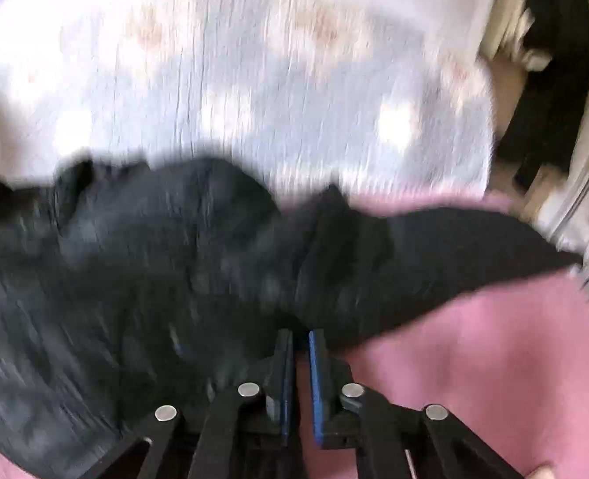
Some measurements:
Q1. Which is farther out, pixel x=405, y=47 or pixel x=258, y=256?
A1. Pixel x=405, y=47.

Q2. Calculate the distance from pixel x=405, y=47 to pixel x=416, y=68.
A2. Approx. 5.0 cm.

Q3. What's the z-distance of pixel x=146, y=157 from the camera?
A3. Approx. 39.9 cm.

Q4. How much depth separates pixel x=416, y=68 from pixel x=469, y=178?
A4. Approx. 9.9 cm.

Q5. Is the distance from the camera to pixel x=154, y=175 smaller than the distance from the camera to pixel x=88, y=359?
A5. No.

